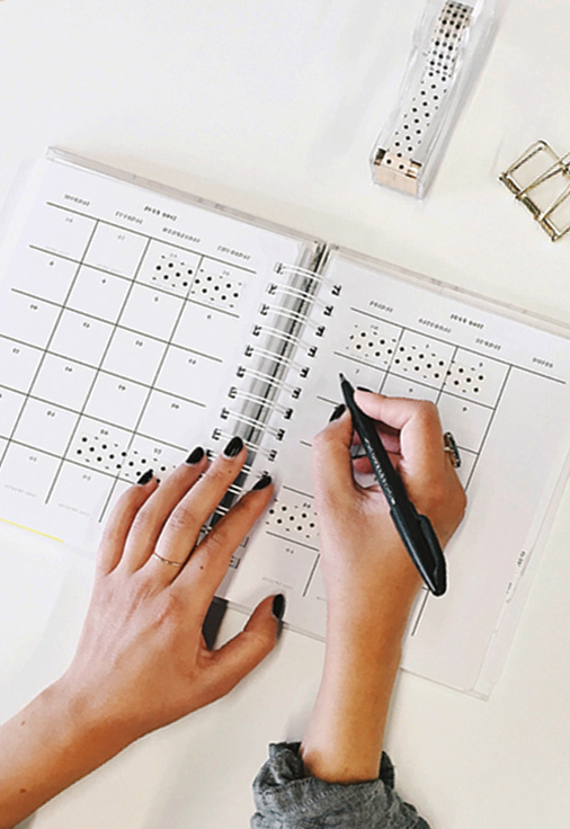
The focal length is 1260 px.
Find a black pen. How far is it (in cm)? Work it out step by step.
Location: (399, 500)
Opposite edges: (340, 376), (442, 595)
Apparent span = √((442 - 340)² + (595 - 376)²) = 242 px
True span ≈ 13.4 cm
Depth = focal length × true span / apparent span = 1260 × 13.4 / 242 = 69.8 cm
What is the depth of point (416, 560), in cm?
70.1
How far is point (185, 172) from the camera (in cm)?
78.7
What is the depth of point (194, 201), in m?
0.78
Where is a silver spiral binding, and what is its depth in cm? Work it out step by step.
Location: (272, 366)
Opposite edges: (211, 524), (310, 247)
Apparent span = √((310 - 211)² + (524 - 247)²) = 294 px
True span ≈ 17.7 cm
Depth = focal length × true span / apparent span = 1260 × 17.7 / 294 = 75.9 cm
